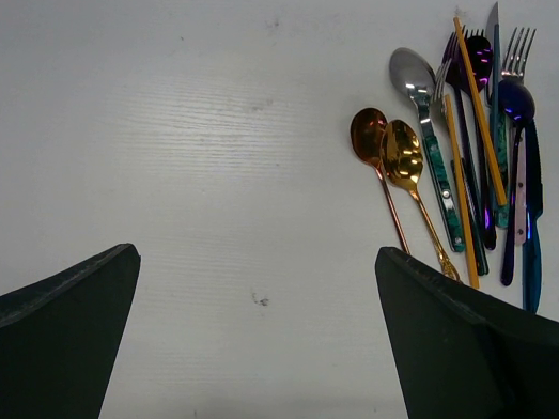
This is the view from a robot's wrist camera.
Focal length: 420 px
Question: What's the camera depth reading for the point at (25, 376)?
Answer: About 3.2 inches.

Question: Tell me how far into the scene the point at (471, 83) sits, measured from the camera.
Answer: Maybe 15.7 inches.

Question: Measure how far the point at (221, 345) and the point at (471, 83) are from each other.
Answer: My estimate is 13.4 inches.

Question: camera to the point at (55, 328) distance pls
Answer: Roughly 3.7 inches.

